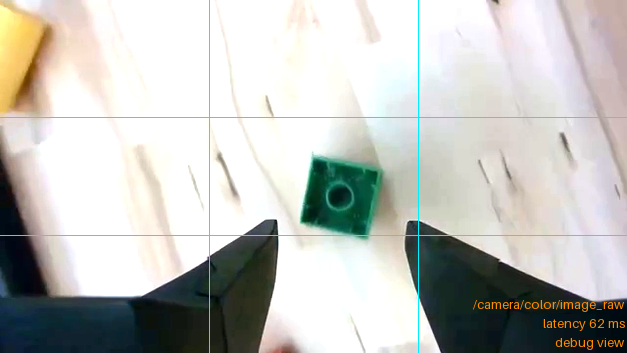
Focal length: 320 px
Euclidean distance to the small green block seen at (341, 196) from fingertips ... 3.6 centimetres.
